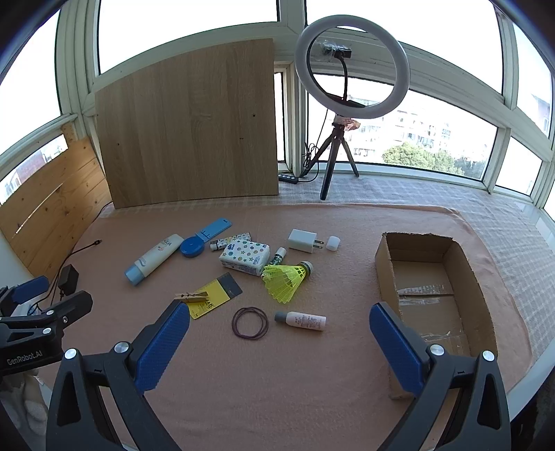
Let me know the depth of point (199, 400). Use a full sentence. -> From the viewpoint of this photo, point (199, 400) is 20.7 cm away.
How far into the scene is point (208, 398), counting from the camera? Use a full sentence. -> In this image, the depth of point (208, 398) is roughly 21.1 cm.
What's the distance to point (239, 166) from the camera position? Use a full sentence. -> From the viewpoint of this photo, point (239, 166) is 50.8 cm away.
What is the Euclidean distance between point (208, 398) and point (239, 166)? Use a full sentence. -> From point (208, 398) to point (239, 166) it is 49.1 cm.
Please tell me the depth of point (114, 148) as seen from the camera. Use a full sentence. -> The camera's distance to point (114, 148) comes out to 45.9 cm.
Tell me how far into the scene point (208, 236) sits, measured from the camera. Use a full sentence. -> The photo places point (208, 236) at a depth of 43.5 cm.
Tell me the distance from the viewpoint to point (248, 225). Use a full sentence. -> Looking through the camera, point (248, 225) is about 46.2 cm away.
